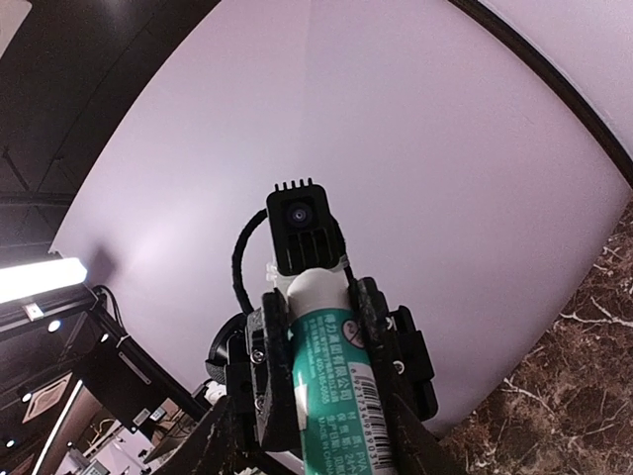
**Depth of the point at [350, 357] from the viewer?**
Maybe 8.8 centimetres.

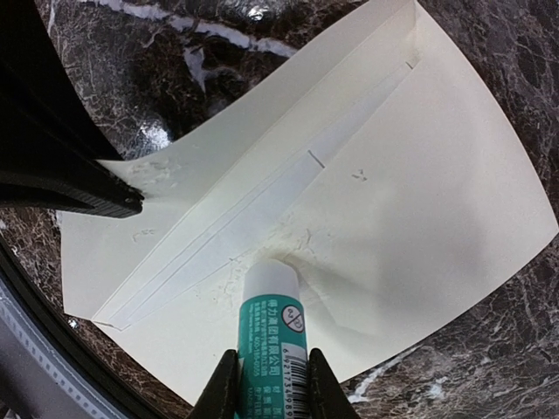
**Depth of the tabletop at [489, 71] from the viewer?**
Maybe 7.9 centimetres.

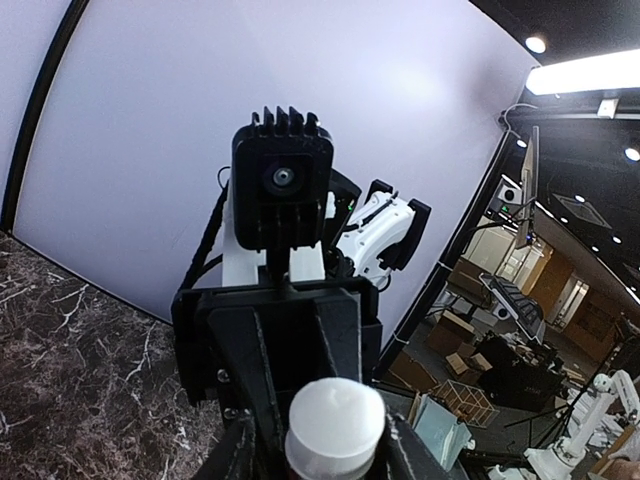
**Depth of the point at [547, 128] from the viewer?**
Maybe 52.9 centimetres.

